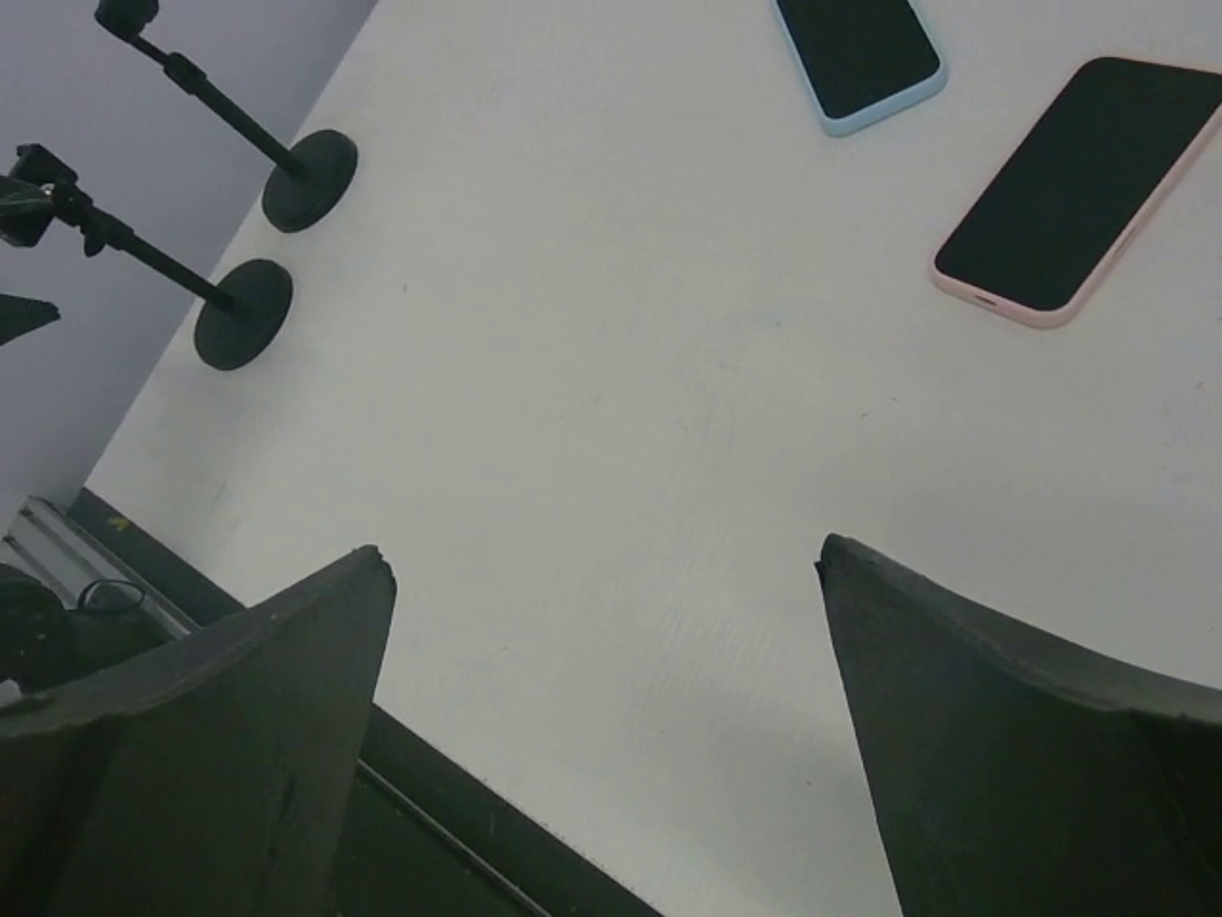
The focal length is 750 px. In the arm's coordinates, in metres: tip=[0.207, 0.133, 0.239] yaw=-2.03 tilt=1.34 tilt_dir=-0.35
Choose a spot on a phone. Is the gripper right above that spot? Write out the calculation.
Phone: at (1121, 132)
Where the gripper would land: (836, 698)
Gap right in the picture ≈ 0.173 m
Gap up in the picture ≈ 0.254 m
Picture right, in the arm's axes = (cos(yaw), sin(yaw)) = (cos(-2.03), sin(-2.03)) = (-0.443, -0.896)
Picture up, in the arm's axes = (-sin(yaw), cos(yaw)) = (0.896, -0.443)
Move = gap right × picture right + gap up × picture up = 0.173 × (-0.443, -0.896) + 0.254 × (0.896, -0.443) = (0.151, -0.268) m
New position = tip + move = (0.207, 0.133) + (0.151, -0.268) = (0.358, -0.135) m
Distance to move = √(0.151² + (-0.268)²) = 0.308 m
Lined up (within 0.02 m)? 0.308 ≥ 0.02, so no
